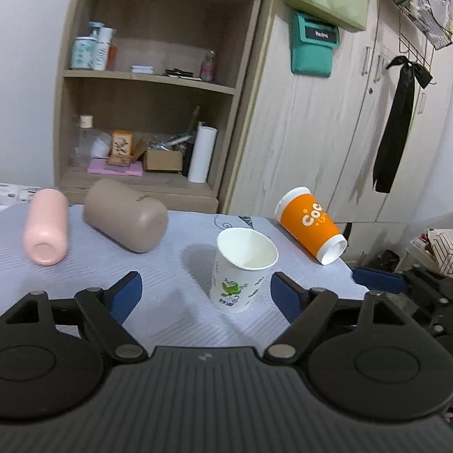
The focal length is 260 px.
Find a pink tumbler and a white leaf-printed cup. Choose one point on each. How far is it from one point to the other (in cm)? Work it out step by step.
Pink tumbler: pixel (46, 241), depth ≈ 25.8 cm
White leaf-printed cup: pixel (245, 257), depth ≈ 30.0 cm
Offset across the image ≈ 23.0 cm
Depth offset = 30.0 − 25.8 = 4.2 cm
Distance = √(offset across the image² + depth offset²) = √(23.0² + 4.2²) = 23.4 cm
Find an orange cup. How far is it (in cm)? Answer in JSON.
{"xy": [300, 213], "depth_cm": 44.0}
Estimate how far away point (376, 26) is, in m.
0.540
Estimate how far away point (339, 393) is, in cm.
4.0
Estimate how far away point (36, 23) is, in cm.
62.0
